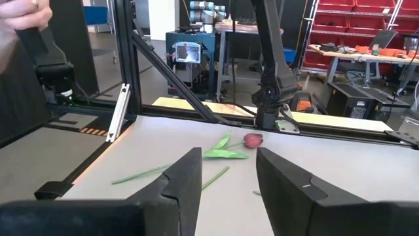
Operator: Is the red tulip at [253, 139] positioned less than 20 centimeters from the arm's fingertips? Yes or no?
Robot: no
